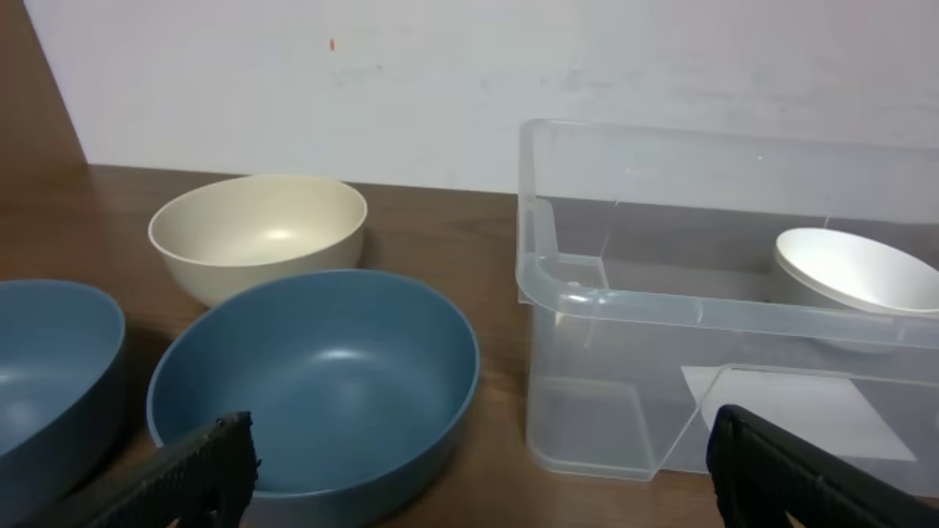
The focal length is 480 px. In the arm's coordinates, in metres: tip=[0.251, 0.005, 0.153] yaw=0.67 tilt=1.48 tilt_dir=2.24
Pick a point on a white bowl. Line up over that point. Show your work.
White bowl: pixel (866, 272)
Where the gripper would land: below the image
Offset right in the image ≈ 0.317 m
Offset up in the image ≈ 0.252 m
Image right, in the arm's axes = (cos(yaw), sin(yaw)) = (cos(0.67), sin(0.67)) = (0.784, 0.621)
Image up, in the arm's axes = (-sin(yaw), cos(yaw)) = (-0.621, 0.784)
Move = offset right · image right + offset up · image up = 0.317 · (0.784, 0.621) + 0.252 · (-0.621, 0.784) = (0.092, 0.394) m
Goal = tip + move = (0.251, 0.005) + (0.092, 0.394) = (0.343, 0.399) m
Length of the move = √(0.092² + 0.394²) = 0.405 m
Already lined up (within 0.02 m)? 0.405 ≥ 0.02, so no
